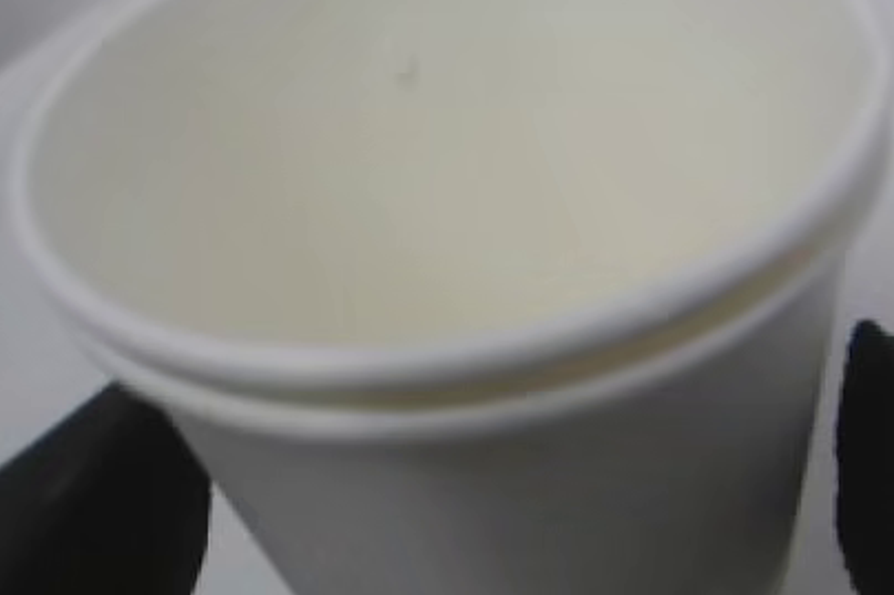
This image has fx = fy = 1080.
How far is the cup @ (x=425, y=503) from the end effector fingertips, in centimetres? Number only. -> 4.2
